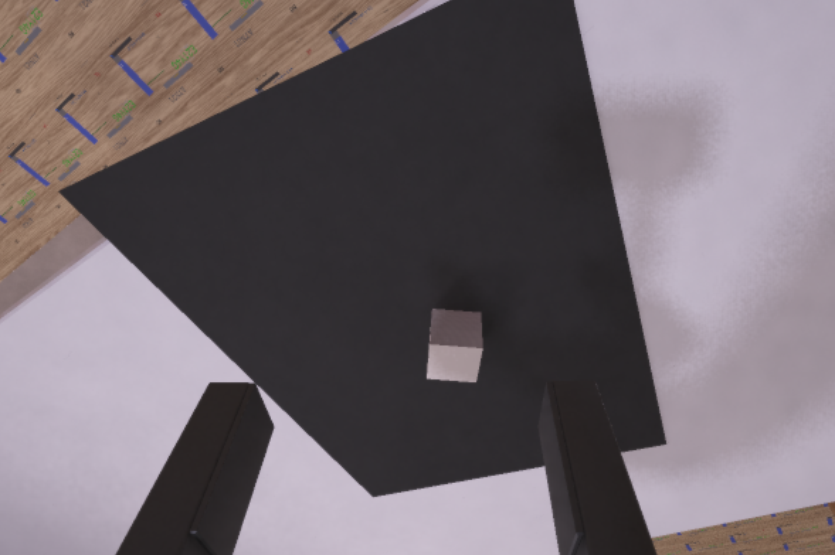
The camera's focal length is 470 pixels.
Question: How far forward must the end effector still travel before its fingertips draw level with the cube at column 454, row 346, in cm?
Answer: Around 11.3 cm

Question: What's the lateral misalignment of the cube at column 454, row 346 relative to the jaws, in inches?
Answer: 0.6 in right

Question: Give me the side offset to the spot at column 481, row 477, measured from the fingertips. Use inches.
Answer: 1.7 in right

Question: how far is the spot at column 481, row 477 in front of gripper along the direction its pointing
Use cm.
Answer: Around 14.1 cm

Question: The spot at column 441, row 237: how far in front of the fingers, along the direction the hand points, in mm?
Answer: Around 142 mm

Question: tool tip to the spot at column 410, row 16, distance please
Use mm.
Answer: Around 155 mm

